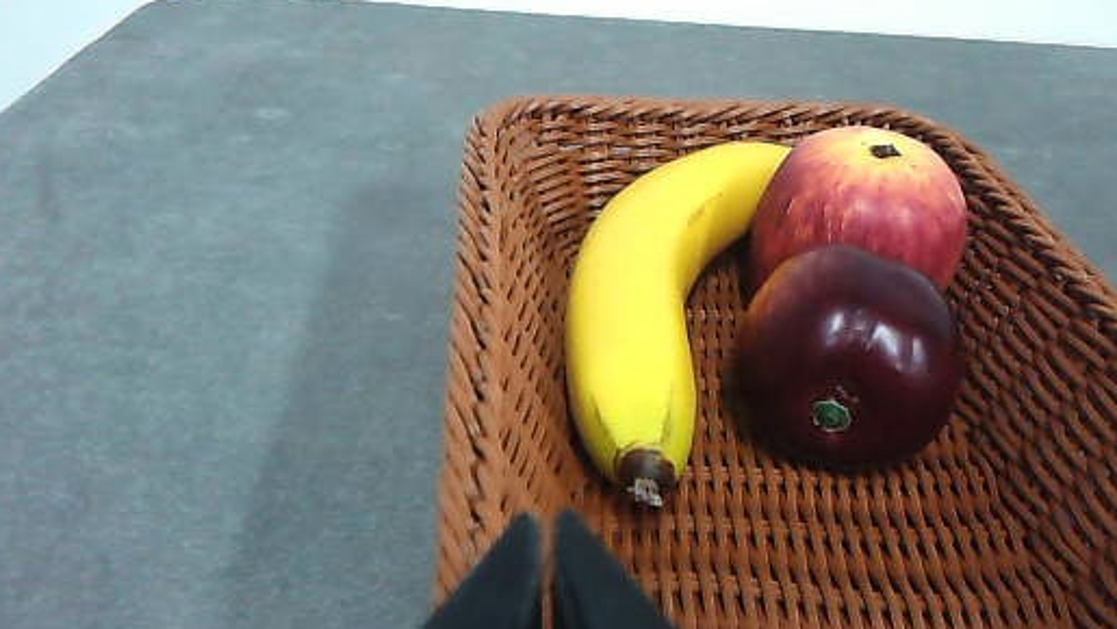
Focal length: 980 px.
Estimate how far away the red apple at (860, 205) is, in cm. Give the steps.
Physical size ≈ 6.6 cm
Edges: (760, 205), (966, 207)
Size in pixels = √((966 - 760)² + (207 - 205)²) = 206 px
Distance from the camera = focal length × physical size / size in pixels = 980 × 6.6 / 206 = 31.4 cm
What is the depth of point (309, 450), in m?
0.30
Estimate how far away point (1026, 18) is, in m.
0.69
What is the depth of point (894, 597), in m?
0.26
